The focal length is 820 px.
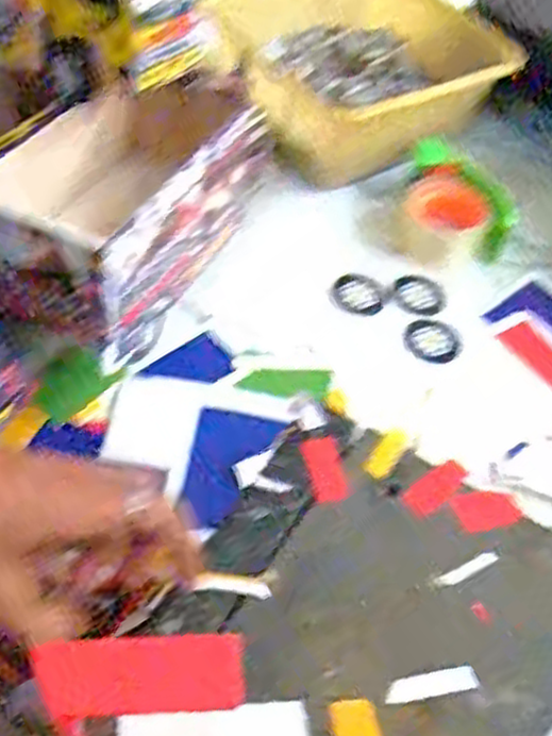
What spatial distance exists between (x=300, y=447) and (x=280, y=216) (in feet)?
1.36

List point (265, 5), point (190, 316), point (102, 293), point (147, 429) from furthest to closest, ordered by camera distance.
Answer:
1. point (265, 5)
2. point (190, 316)
3. point (147, 429)
4. point (102, 293)

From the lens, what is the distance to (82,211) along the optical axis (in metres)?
0.75

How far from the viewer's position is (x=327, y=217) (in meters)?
0.86

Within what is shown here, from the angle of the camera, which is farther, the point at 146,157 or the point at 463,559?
the point at 146,157

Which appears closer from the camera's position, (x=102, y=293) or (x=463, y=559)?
(x=463, y=559)

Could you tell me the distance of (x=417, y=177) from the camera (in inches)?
34.66

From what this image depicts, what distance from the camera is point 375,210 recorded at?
0.88m

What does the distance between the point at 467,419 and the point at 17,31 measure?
499 mm

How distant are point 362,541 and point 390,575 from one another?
23mm

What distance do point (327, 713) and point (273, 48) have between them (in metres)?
0.79

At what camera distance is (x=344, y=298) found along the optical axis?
2.647ft

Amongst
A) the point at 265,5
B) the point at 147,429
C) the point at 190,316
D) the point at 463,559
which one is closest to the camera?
the point at 463,559

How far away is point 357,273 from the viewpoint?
0.83 m

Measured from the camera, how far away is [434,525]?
1.449 ft

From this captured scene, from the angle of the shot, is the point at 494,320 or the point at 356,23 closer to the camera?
the point at 494,320

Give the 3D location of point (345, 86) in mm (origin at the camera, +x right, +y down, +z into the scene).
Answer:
(76, -311, 917)

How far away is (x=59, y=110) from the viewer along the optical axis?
0.67 meters

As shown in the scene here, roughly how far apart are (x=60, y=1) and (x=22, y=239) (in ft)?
0.61

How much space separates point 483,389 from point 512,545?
33.1 centimetres

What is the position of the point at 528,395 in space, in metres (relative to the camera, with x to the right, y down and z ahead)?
(0.230, 0.025, 0.751)

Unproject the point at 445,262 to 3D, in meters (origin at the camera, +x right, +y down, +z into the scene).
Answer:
(0.171, -0.107, 0.836)

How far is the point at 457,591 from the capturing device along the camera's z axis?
420mm
